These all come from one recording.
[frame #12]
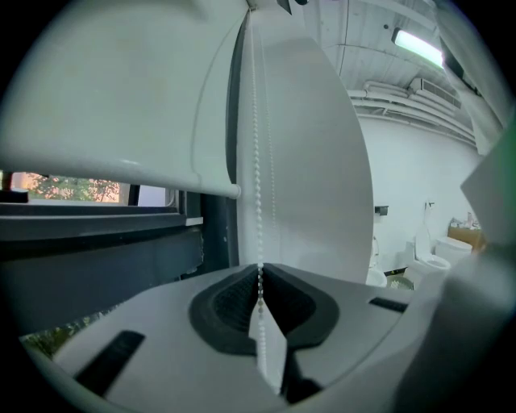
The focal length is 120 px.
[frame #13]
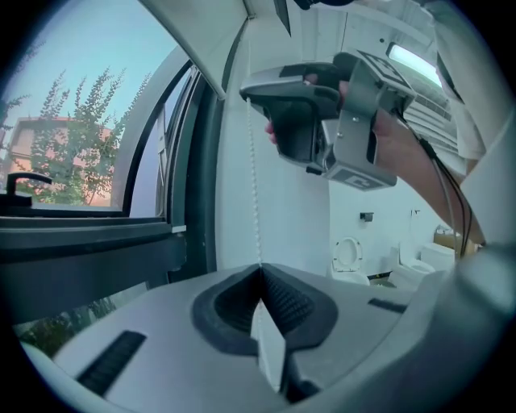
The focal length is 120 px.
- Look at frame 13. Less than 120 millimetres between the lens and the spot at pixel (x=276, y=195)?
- no
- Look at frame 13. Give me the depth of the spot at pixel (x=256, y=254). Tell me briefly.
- 231 millimetres.
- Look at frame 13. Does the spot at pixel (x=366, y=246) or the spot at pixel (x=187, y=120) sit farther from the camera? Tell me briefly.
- the spot at pixel (x=366, y=246)
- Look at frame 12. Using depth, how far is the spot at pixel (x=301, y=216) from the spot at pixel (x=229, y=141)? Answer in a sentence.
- It comes to 177 millimetres.
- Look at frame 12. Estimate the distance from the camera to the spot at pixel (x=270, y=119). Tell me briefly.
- 199 millimetres, roughly.
